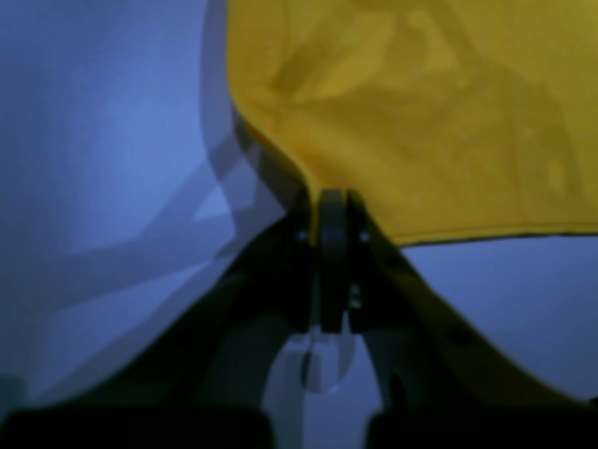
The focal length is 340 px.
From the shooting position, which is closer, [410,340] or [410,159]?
[410,340]

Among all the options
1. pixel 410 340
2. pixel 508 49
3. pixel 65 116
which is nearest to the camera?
pixel 410 340

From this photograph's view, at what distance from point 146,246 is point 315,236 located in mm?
57

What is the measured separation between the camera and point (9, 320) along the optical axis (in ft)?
0.354

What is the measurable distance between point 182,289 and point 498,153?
148mm

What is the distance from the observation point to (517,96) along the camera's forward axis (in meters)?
0.156

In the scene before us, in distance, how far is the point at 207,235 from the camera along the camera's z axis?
12.1cm

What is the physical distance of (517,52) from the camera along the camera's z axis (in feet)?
0.514

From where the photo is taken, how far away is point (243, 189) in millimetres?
124

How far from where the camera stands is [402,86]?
14.0 cm

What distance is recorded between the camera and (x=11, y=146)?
10.7cm

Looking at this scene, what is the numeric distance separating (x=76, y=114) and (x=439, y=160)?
5.36 inches

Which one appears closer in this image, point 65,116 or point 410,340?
point 410,340

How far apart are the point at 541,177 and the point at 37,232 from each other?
20.5cm

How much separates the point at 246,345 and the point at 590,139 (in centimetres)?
20.1

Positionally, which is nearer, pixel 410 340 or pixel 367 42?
pixel 410 340

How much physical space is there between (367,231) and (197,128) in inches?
2.76

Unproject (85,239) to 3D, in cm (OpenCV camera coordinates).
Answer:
(-6.7, 0.5, 11.2)

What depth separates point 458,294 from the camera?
0.476 ft

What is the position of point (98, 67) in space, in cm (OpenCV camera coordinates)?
(-6.4, -5.0, 11.4)

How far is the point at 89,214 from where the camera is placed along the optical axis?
11.2 cm

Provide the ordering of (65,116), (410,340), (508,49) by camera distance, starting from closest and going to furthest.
(410,340), (65,116), (508,49)

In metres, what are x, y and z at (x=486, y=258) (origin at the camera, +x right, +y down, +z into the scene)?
(0.086, 0.016, 0.149)
